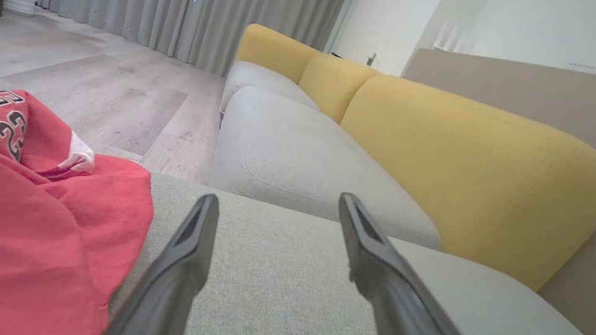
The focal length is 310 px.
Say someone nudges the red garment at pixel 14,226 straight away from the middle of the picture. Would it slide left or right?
Left

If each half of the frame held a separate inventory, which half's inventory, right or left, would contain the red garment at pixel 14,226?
Left

